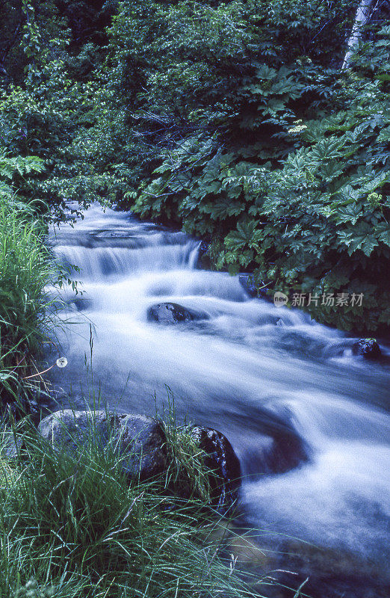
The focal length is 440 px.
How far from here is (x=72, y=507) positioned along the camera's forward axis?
5.12ft

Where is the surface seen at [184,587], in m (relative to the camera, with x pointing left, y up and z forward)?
(0.04, -1.09, 1.65)

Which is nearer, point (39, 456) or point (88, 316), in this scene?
point (39, 456)

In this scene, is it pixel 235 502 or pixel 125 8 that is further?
pixel 125 8

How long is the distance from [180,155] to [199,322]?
3.97m

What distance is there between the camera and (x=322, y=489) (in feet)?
9.71

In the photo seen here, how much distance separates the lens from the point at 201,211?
22.9 feet

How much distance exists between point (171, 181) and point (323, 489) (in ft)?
21.3

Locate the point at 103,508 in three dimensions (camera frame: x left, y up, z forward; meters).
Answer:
(0.35, -0.80, 1.67)

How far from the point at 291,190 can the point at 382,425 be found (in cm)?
288

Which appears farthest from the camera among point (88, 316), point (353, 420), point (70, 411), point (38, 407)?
point (88, 316)

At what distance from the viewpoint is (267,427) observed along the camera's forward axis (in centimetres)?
344

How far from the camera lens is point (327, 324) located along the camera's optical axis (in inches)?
229

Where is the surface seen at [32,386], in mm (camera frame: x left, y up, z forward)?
(1113, -596, 2992)

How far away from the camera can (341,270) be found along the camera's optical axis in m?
5.02

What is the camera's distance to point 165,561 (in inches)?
64.9

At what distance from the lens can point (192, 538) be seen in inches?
83.6

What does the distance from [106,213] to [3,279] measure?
800cm

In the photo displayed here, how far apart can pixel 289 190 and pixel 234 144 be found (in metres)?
2.43

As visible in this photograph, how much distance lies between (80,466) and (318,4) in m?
7.95

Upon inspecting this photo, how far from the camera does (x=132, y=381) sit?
3.99 m

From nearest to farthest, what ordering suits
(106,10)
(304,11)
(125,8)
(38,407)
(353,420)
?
(38,407) < (353,420) < (304,11) < (125,8) < (106,10)

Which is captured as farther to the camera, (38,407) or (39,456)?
(38,407)
